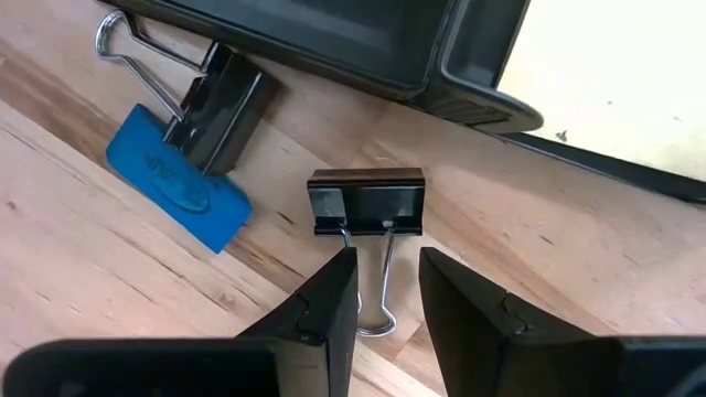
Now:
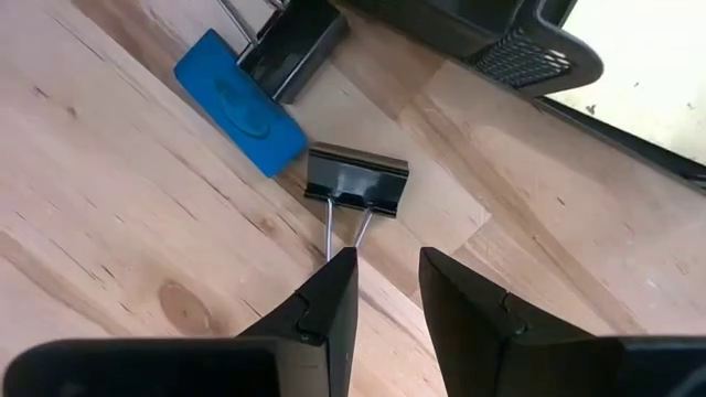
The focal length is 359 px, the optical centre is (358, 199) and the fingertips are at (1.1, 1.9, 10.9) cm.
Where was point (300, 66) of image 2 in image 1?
[229, 131]
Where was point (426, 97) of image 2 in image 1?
[376, 145]
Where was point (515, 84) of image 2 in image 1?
[467, 123]
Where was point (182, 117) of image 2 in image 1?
[123, 197]
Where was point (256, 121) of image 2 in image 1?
[194, 196]
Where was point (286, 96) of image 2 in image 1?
[221, 164]
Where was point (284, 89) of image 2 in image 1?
[216, 158]
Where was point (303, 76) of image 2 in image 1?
[236, 140]
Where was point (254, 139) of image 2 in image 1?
[195, 214]
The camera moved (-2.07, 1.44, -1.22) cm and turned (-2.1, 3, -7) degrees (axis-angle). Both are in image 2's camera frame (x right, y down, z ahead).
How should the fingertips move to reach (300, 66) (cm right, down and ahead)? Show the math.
Same point in image 1: (229, 131)
Lens distortion: small
Without the rotation = (229, 131) rotated by (2.1, -3, 7) degrees = (217, 99)
Disparity in x = 217 − 300 = -83 px
Pixels from centre = 217 − 358 = -141 px
Depth = (focal length × move right − pixels from centre × move ahead) ÷ disparity = (359 × (-2.07) − (-141) × (-1.22)) ÷ (-83) = (-743.13 − 172.02) ÷ (-83) = -915.15 ÷ (-83) = 11.0 cm
Right of the camera = (x − centre x) × depth ÷ focal length = (300 − 358) × 11.0 ÷ 359 = -1.8 cm
Down from the camera = (y − centre y) × depth ÷ focal length = (66 − 199) × 11.0 ÷ 359 = -4.1 cm
Offset = (right, down, depth) − fingertips = (-1.8, -4.1, 11.0) − (1.1, 1.9, 10.9) = (-2.9, -6.0, 0.1) cm
Would closing now pinch that exact spot? no
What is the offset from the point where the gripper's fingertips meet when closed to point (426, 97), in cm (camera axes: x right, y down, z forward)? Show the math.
Same point in image 1: (376, 145)
Lens distortion: small
Without the rotation = (376, 145) rotated by (2.1, -3, 7) degrees = (365, 133)
Disparity in x = 365 − 426 = -61 px
Pixels from centre = 365 − 358 = 7 px
Depth = (focal length × move right − pixels from centre × move ahead) ÷ disparity = (359 × (-2.07) − 7 × (-1.22)) ÷ (-61) = (-743.13 − (-8.54)) ÷ (-61) = -734.59 ÷ (-61) = 12.0 cm
Right of the camera = (x − centre x) × depth ÷ focal length = (426 − 358) × 12.0 ÷ 359 = 2.3 cm
Down from the camera = (y − centre y) × depth ÷ focal length = (97 − 199) × 12.0 ÷ 359 = -3.4 cm
Offset = (right, down, depth) − fingertips = (2.3, -3.4, 12.0) − (1.1, 1.9, 10.9) = (1.2, -5.3, 1.1) cm
Would closing now pinch that exact spot? no
